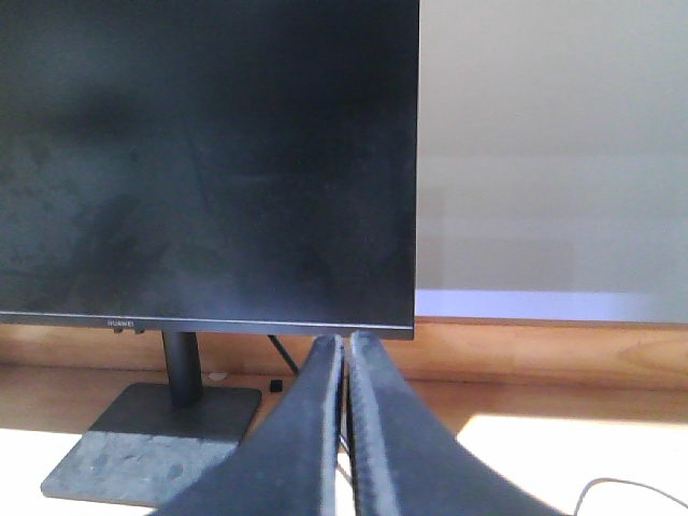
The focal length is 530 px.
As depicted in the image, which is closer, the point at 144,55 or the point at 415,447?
the point at 415,447

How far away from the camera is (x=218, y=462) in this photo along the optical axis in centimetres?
52.7

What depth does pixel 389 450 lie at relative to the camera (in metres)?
0.07

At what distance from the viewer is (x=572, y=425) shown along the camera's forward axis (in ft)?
1.89

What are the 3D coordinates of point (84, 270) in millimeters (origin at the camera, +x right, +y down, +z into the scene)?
(-234, 26, 482)

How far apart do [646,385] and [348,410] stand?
0.64 metres

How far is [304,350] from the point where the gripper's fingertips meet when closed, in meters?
0.56

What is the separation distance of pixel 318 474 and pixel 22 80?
1.592 feet

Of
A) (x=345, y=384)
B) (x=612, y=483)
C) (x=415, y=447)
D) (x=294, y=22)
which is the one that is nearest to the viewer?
(x=415, y=447)

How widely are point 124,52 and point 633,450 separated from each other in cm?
59.7

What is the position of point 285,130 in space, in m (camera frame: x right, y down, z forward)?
(-0.047, -0.089, 0.423)

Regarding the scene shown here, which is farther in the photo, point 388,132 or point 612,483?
point 612,483

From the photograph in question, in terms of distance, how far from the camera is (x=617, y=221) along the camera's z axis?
0.95 metres

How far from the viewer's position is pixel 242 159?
434 mm

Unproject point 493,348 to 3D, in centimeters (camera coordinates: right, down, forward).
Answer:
(17.9, 12.8, 64.0)

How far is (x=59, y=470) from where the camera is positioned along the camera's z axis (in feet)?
1.73

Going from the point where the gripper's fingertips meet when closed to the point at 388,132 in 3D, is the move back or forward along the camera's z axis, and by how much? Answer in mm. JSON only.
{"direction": "forward", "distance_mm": 293}

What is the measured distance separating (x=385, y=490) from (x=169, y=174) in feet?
1.38

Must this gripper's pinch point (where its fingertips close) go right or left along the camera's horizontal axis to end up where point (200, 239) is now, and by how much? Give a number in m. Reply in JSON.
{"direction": "left", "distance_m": 0.124}

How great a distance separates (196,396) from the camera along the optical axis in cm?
62.3

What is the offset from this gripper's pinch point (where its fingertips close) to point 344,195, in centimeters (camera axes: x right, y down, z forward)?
(0.0, -6.8, 31.0)

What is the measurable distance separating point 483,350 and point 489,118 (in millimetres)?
475

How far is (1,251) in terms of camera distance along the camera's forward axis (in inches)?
19.21

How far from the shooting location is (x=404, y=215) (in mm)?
428

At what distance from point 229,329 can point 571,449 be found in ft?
1.19

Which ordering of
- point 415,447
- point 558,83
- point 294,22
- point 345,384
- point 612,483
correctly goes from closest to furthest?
1. point 415,447
2. point 345,384
3. point 294,22
4. point 612,483
5. point 558,83

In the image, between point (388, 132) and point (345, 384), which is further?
point (388, 132)
